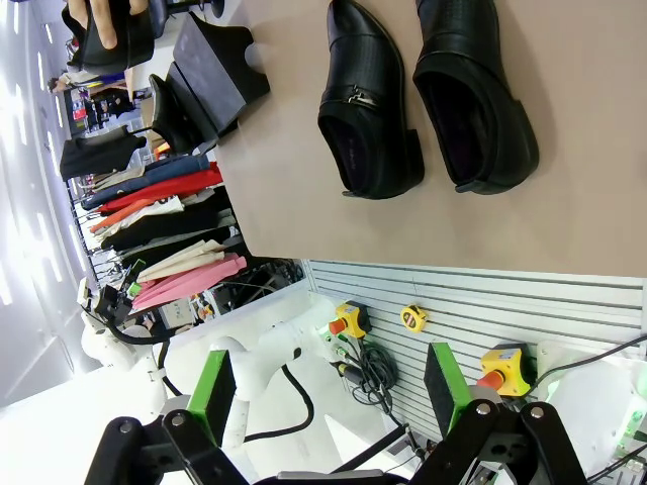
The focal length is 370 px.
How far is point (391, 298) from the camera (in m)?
0.859
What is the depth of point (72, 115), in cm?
515.2
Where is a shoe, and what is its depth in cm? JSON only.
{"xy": [509, 151], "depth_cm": 27.1}
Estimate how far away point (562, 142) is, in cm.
28.0
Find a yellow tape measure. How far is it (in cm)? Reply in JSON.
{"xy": [414, 318], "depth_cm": 76.9}
